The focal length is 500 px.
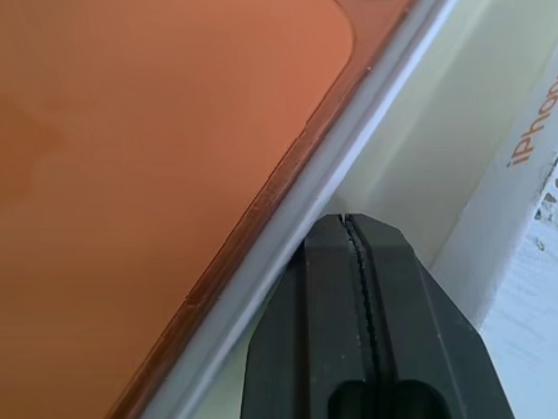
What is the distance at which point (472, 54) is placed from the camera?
11.0cm

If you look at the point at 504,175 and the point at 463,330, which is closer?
the point at 463,330

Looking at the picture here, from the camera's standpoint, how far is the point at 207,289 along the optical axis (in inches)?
2.96

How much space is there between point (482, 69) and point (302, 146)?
5.5 centimetres

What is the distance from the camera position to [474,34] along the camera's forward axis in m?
0.110

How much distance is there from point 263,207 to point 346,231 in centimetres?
1.4

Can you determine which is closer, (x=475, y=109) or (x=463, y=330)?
(x=463, y=330)

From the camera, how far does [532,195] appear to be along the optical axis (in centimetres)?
8.1

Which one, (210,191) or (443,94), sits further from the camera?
(443,94)

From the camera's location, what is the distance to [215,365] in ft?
0.242

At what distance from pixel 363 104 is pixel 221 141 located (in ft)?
0.074

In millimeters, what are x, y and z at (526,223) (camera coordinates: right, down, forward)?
(41, 2, 80)

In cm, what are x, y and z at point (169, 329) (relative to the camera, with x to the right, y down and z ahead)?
(-1.6, 1.8, 7.3)

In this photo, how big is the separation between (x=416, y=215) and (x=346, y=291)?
39 millimetres

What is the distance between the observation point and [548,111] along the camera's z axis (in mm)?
92

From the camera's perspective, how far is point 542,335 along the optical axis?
0.295 ft

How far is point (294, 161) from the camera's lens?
0.268 ft

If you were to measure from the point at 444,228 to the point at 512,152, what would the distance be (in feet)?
0.065

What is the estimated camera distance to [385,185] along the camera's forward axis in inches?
3.86

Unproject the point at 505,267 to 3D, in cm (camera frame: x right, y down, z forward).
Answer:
(3.7, 1.0, 8.0)
